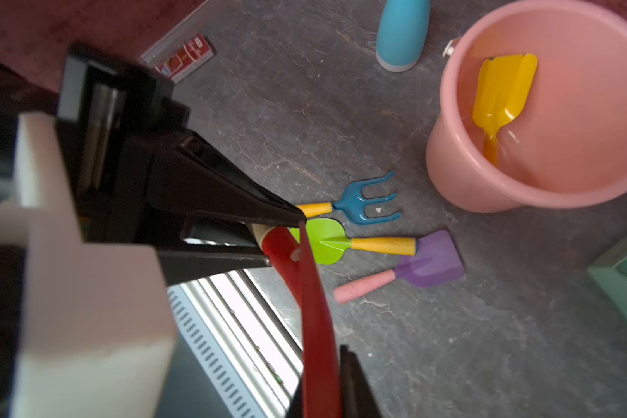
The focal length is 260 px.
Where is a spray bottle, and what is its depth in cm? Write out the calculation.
Location: (403, 28)
Edge pixels: (378, 27), (427, 35)
Span in the image = √((427 − 378)² + (35 − 27)²) = 50 px
Real span ≈ 7.8 cm
Distance from the camera = focal length × real span ÷ span in the image = 260 × 7.8 ÷ 50 = 40.6 cm
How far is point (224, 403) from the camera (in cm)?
41.4
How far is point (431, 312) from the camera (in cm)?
41.0
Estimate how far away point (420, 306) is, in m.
0.413
